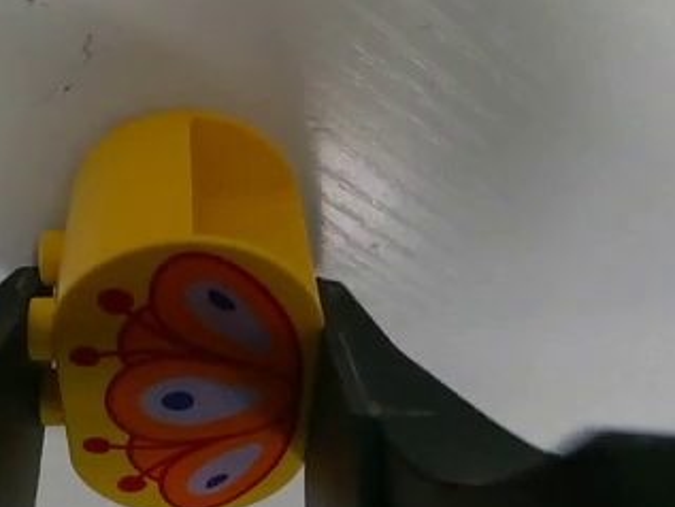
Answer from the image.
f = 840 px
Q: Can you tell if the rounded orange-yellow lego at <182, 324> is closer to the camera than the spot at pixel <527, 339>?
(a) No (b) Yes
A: b
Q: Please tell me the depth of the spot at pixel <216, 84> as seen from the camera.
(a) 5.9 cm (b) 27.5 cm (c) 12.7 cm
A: c
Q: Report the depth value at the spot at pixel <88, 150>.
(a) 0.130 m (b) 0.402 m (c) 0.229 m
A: a
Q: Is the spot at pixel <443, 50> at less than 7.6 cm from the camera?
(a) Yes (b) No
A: b
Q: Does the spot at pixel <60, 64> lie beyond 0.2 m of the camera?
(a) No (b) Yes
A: a
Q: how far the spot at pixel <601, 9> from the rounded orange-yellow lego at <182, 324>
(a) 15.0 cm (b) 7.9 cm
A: b
